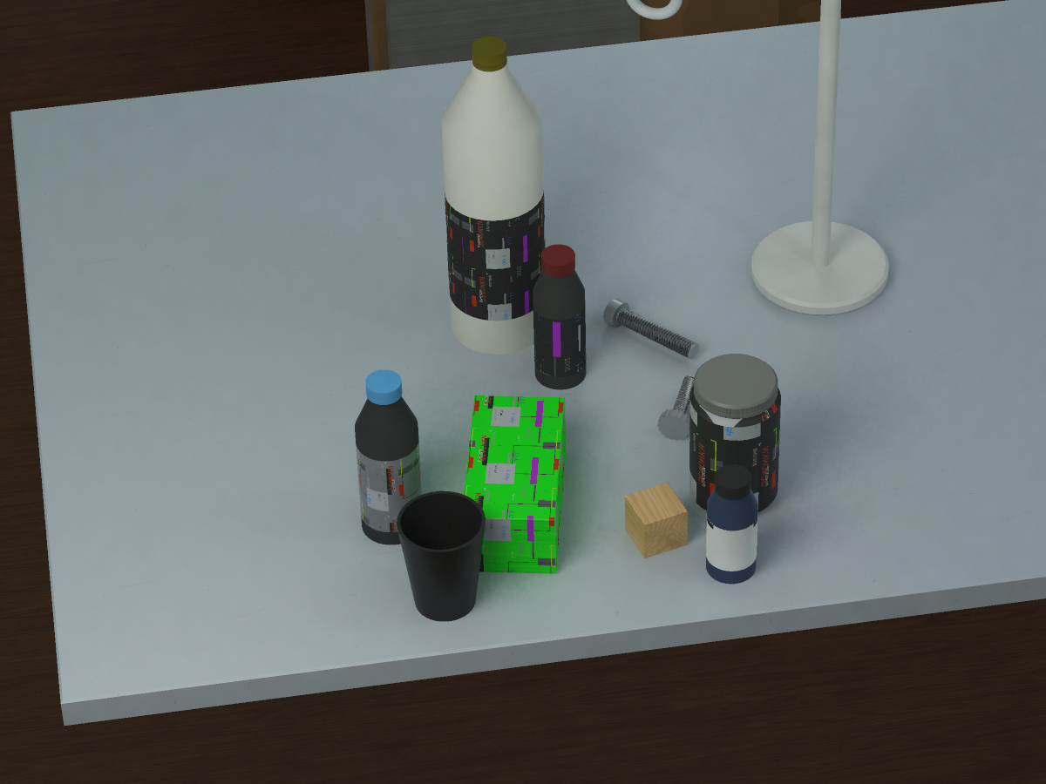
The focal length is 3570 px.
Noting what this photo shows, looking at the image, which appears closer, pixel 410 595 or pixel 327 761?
pixel 410 595

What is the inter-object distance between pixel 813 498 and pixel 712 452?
11.9 centimetres

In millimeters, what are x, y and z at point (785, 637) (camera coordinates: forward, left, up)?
(4210, -310, -290)

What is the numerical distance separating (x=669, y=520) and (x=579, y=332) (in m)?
0.231

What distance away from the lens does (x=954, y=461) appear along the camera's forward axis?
3111mm

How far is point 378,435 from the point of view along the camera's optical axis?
116.94 inches

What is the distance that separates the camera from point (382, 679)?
295.9 cm

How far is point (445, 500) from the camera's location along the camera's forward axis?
2965 mm

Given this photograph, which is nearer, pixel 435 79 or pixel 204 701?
pixel 204 701

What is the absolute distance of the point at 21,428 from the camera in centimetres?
451.9

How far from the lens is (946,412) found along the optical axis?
10.365ft

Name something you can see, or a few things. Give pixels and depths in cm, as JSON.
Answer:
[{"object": "bottle", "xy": [386, 456], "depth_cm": 298.0}]

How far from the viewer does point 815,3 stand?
15.287ft

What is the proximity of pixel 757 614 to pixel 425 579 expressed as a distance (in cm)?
28.1

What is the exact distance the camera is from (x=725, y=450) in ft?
9.863

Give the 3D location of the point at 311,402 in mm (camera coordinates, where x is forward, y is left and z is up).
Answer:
(3189, 189, -9)

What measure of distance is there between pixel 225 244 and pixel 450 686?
3.137ft

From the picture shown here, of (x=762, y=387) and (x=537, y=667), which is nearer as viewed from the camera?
(x=762, y=387)
